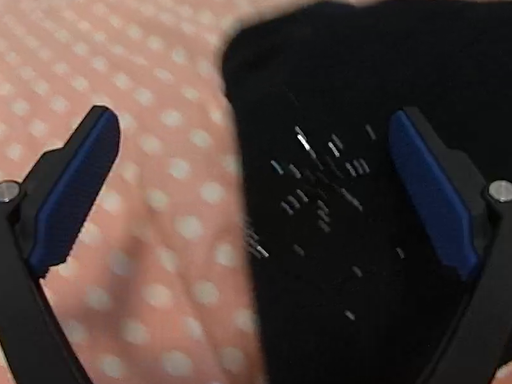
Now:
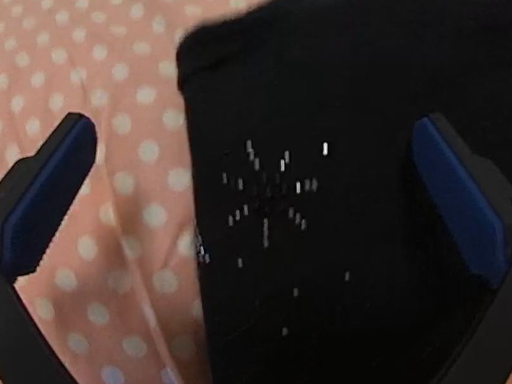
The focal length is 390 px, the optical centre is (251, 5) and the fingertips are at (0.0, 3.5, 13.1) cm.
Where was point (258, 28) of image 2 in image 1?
[297, 28]
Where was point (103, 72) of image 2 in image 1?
[126, 97]
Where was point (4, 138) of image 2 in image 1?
[24, 160]
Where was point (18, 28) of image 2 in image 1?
[33, 58]
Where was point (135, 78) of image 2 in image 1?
[160, 101]
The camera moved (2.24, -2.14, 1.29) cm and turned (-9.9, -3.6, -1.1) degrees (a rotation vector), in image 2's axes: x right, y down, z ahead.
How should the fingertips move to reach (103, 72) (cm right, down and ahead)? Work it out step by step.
In image 1: (126, 97)
Lens distortion: small
With the camera's turn undone = (126, 97) rotated by (9.9, 3.6, 1.1) degrees = (154, 25)
Parallax in x = 154 - 103 = 51 px
Pixels from centre = 154 - 251 = -97 px
Depth = (focal length * move right - pixels from centre * move ahead) / parallax = (390 * 2.24 - (-97) * 1.29) / 51 = (873.6 - (-125.13)) / 51 = 998.73 / 51 = 19.6 cm
Right of the camera ≈ -7.9 cm
Down from the camera ≈ 3.6 cm
From the fingertips = (right, down, depth) - fingertips = (-7.9, 3.6, 19.6) - (0.0, 3.5, 13.1) = (-7.9, 0.1, 6.5) cm
Between the fingers? no
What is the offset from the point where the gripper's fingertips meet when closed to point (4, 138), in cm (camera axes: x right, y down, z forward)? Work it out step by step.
In image 1: (24, 160)
Lens distortion: too large to triangulate
Estimated depth ≈ 15.7 cm
Right of the camera ≈ -12.2 cm
Down from the camera ≈ 6.6 cm
From the fingertips = (right, down, depth) - fingertips = (-12.2, 6.6, 15.7) - (0.0, 3.5, 13.1) = (-12.2, 3.1, 2.6) cm
Between the fingers? no
